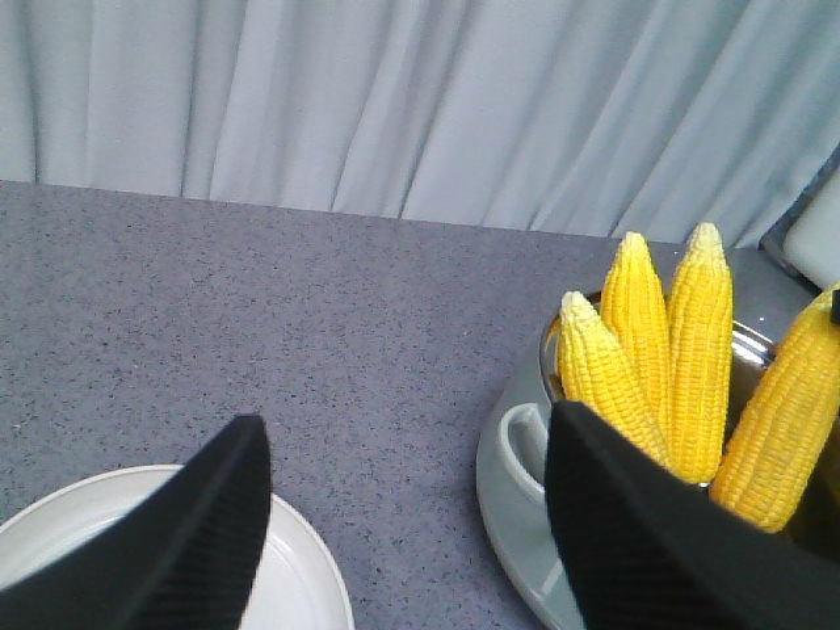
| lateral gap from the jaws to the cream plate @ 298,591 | left 6 centimetres |
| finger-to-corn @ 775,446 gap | 30 centimetres |
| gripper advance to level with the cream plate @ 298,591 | 18 centimetres |
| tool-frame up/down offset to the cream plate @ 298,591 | down 22 centimetres |
